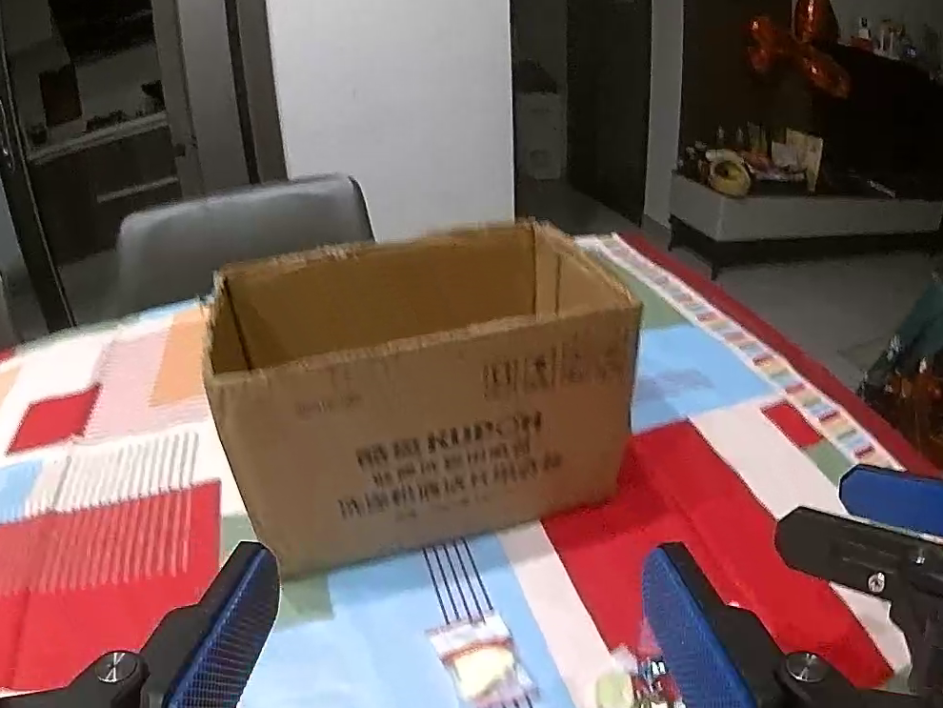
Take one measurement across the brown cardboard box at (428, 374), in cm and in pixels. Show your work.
Actual size ≈ 20.1 cm
Opposite edges: (402, 243), (460, 535)
Apparent size = √((460 − 402)² + (535 − 243)²) = 298 px
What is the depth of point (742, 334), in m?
0.57
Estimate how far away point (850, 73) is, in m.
2.16
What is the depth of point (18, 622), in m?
0.30
